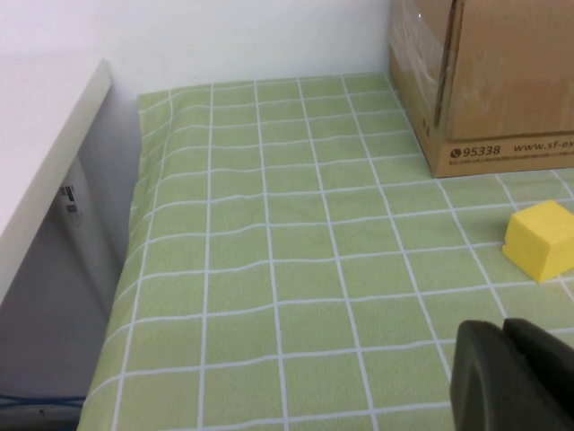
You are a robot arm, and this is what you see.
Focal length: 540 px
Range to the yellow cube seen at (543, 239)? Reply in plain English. Close to 0.359 m.
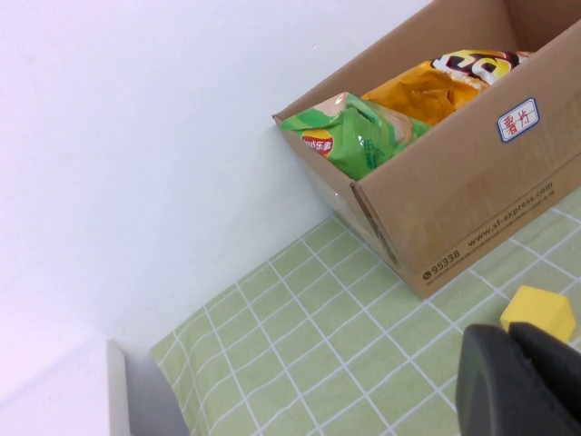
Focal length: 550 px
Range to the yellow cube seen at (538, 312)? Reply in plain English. Close to 0.413 m.
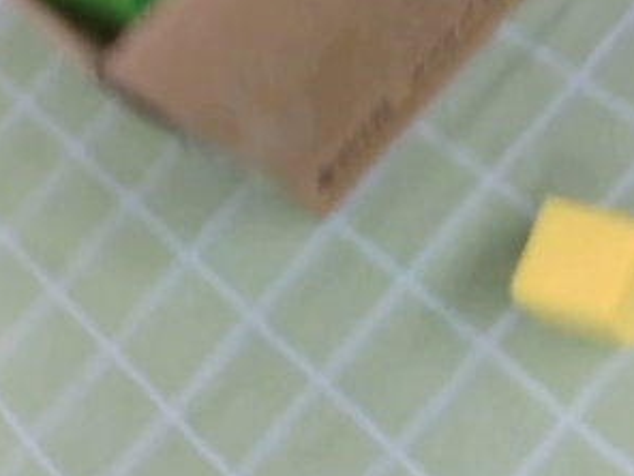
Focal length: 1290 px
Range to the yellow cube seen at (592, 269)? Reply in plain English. Close to 0.411 m.
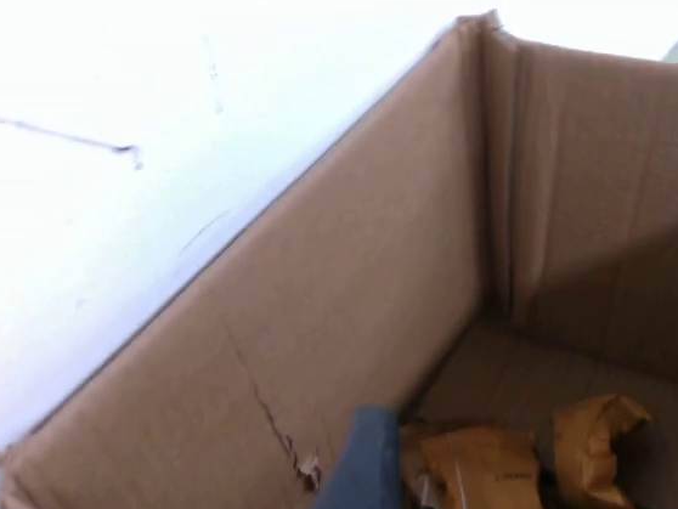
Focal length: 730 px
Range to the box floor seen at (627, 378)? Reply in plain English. Close to 0.473 m.
